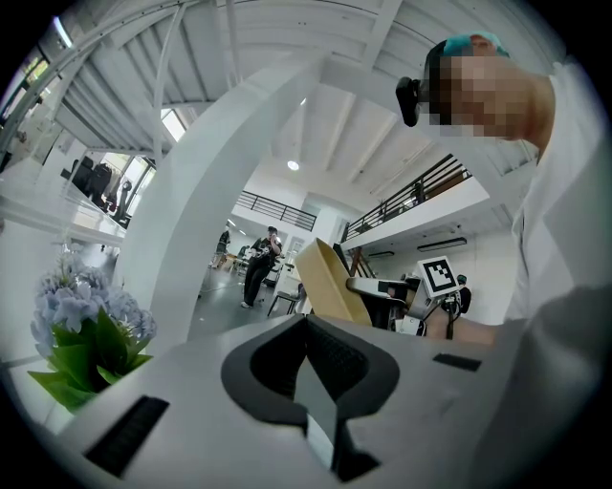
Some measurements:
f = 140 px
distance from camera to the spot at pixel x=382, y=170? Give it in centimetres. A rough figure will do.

about 525 cm

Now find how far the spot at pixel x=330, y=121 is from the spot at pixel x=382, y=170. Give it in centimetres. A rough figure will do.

about 288 cm

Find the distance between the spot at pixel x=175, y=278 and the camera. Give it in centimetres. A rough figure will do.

about 34 cm

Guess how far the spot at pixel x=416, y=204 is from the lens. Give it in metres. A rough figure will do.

about 2.70 m

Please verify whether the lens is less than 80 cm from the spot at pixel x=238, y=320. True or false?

false

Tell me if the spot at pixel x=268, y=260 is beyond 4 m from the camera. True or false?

false

